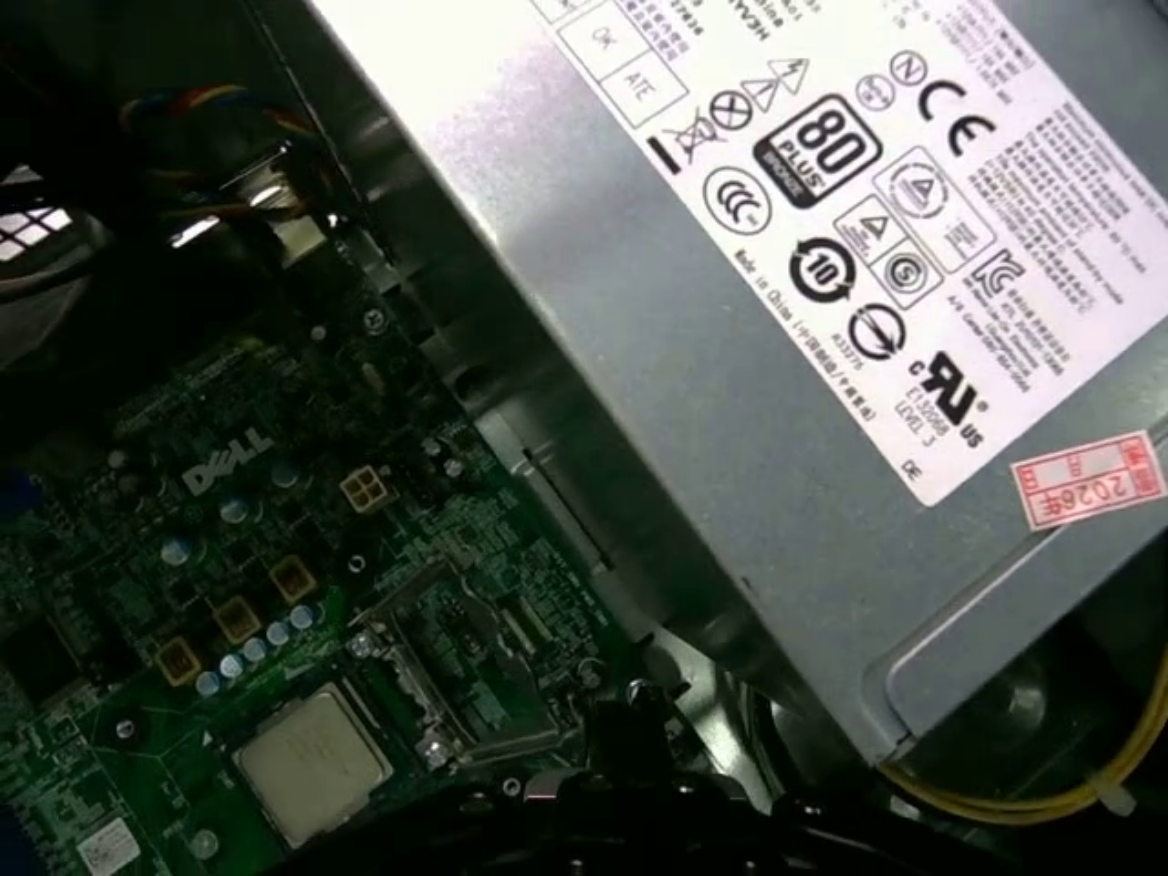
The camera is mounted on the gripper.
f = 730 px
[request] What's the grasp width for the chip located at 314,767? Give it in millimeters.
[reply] 33 millimeters
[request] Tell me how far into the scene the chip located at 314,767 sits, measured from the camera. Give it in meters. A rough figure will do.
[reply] 0.19 meters
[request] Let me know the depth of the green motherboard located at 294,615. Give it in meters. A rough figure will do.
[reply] 0.19 meters
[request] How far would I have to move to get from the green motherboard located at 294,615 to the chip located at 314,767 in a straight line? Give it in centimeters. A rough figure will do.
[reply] 4 centimeters
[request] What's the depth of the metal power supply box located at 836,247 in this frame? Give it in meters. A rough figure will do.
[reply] 0.07 meters
